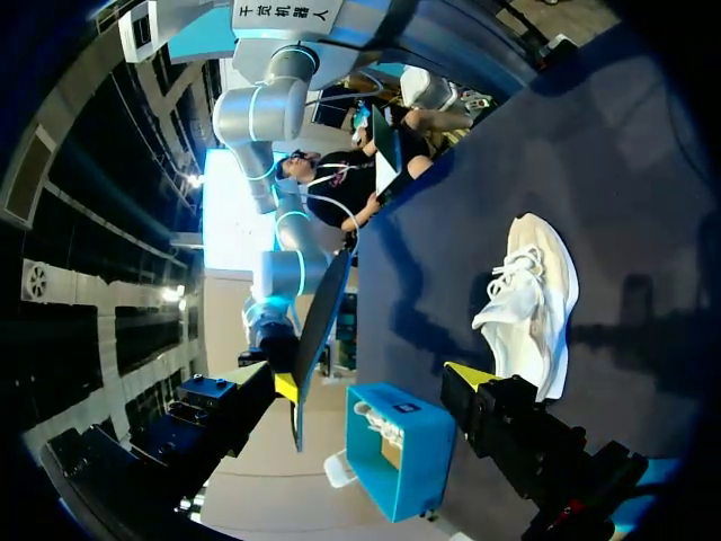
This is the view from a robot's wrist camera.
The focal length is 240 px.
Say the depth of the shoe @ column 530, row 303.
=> About 8.6in
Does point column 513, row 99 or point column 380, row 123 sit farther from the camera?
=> Point column 380, row 123
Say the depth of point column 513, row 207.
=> About 14.0in
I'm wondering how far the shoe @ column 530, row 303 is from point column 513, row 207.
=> About 8.8in
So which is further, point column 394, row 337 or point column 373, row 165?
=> Point column 373, row 165
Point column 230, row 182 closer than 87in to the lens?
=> Yes
